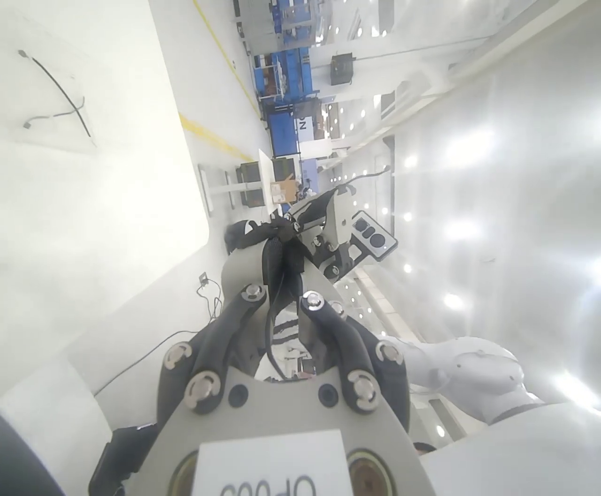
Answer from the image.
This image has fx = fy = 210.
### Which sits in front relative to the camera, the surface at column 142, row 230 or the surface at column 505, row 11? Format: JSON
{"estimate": "surface at column 142, row 230"}

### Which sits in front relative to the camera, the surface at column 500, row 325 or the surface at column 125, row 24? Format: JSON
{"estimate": "surface at column 125, row 24"}

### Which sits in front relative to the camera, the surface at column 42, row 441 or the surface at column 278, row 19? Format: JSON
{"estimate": "surface at column 42, row 441"}

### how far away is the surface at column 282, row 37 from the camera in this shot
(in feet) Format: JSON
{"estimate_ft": 14.1}

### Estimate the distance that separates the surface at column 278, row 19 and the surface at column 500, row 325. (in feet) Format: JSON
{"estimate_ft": 23.4}

